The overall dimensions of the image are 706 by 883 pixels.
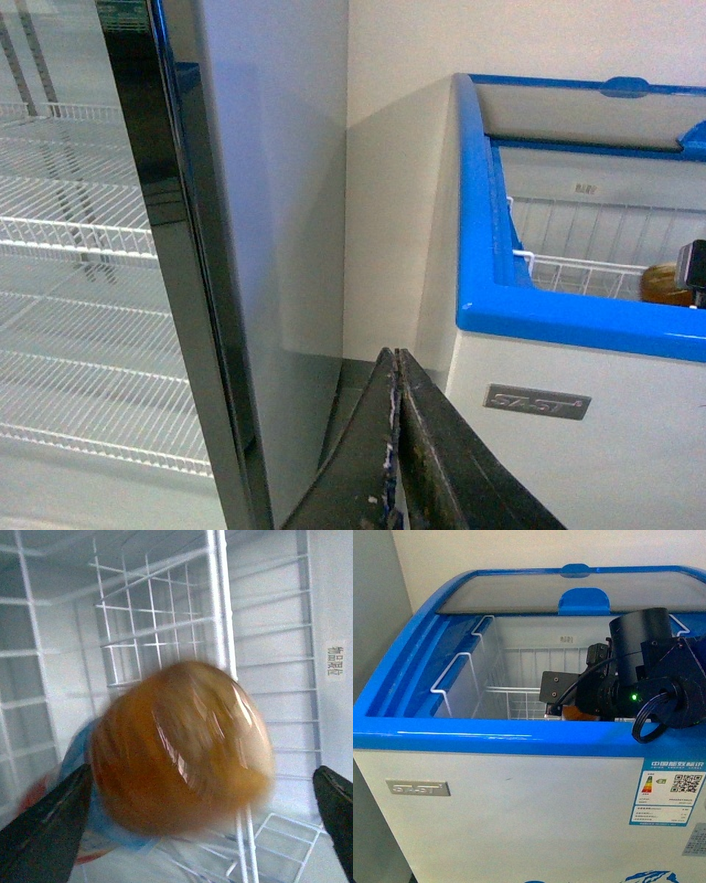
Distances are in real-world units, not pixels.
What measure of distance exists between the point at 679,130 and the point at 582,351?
1.299 ft

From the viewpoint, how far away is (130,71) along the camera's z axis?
23.4 cm

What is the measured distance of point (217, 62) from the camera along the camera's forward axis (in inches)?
10.66

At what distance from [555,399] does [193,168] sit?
28.3 centimetres

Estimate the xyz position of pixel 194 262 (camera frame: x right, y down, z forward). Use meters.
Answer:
(-0.108, -0.006, 0.302)

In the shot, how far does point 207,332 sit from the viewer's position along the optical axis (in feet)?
1.113

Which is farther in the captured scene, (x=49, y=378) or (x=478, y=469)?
(x=49, y=378)

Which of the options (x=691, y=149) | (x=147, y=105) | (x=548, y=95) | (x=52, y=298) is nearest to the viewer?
(x=147, y=105)

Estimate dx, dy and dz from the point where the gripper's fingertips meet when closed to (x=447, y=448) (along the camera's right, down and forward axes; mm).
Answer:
(6, 6, -33)

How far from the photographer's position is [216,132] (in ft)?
0.923

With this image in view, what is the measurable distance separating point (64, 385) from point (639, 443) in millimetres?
845

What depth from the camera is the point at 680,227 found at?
2.396 feet

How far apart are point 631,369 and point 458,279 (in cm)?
12.2

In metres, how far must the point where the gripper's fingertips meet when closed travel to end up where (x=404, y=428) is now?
0.022

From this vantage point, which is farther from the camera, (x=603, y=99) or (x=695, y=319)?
(x=603, y=99)

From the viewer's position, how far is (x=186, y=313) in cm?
33.1

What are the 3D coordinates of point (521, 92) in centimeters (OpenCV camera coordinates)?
(23.7, -25.0, 61.4)

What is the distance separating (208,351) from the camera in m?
0.351

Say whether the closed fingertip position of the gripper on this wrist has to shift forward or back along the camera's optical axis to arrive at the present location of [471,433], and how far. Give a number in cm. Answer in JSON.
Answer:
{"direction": "back", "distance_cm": 2.9}

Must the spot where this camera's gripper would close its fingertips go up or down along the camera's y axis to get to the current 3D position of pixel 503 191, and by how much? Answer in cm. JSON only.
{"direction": "up", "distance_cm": 9.6}

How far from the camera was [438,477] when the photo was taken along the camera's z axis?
0.066 m

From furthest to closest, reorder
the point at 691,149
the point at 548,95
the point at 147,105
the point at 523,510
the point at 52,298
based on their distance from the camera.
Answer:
the point at 52,298, the point at 548,95, the point at 691,149, the point at 147,105, the point at 523,510

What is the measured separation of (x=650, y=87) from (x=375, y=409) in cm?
80.2

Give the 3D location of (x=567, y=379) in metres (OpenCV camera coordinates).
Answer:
(0.143, 0.072, 0.291)

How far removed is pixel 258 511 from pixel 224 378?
23.3 cm

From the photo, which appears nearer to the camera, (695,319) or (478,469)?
(478,469)

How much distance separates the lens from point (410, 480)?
8.0 centimetres
